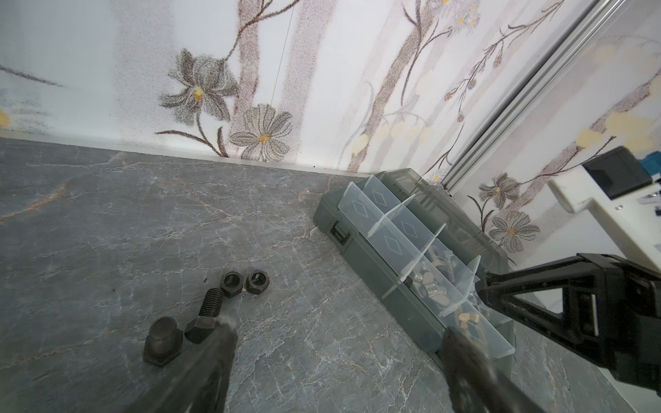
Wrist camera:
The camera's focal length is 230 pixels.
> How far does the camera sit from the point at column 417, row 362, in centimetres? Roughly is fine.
27 centimetres
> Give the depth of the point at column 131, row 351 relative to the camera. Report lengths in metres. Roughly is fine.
0.17 metres
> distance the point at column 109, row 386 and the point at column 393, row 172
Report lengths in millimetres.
515 millimetres
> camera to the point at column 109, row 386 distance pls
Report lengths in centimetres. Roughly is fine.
16 centimetres
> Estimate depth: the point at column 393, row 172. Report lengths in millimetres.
544 millimetres
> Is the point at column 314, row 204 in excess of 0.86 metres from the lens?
no
